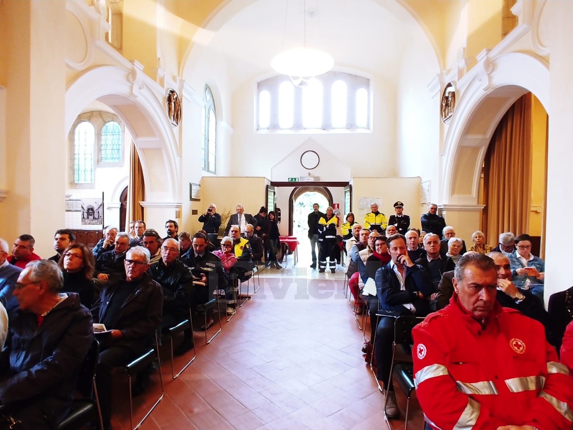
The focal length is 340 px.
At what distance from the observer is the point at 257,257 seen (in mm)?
6688

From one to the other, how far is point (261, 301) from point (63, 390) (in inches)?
153

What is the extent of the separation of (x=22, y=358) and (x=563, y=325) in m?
3.50

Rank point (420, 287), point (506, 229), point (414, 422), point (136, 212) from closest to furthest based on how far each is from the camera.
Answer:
point (414, 422) → point (420, 287) → point (506, 229) → point (136, 212)

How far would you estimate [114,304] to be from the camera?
271cm

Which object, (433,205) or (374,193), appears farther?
(374,193)

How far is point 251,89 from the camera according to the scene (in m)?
13.1

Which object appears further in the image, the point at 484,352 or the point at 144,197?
the point at 144,197

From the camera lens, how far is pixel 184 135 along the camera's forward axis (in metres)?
8.60

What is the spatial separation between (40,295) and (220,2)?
7993 mm

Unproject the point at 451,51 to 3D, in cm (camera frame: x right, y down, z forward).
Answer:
(342, -338, 708)

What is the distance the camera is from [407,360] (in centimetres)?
322

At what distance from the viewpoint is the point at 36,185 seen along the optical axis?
3840 millimetres

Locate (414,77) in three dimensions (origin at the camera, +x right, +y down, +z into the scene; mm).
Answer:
(3729, -4001, 9969)

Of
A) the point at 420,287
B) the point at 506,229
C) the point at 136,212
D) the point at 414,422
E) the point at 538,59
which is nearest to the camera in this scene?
the point at 414,422

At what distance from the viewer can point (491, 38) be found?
19.1 feet

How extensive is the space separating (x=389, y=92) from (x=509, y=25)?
23.3 feet

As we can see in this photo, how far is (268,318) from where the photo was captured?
187 inches

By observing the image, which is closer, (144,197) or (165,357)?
(165,357)

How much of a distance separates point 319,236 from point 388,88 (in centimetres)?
716

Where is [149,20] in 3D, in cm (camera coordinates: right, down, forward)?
(-273, -386, 679)

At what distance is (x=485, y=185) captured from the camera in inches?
286

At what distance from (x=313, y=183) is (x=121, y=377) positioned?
900cm
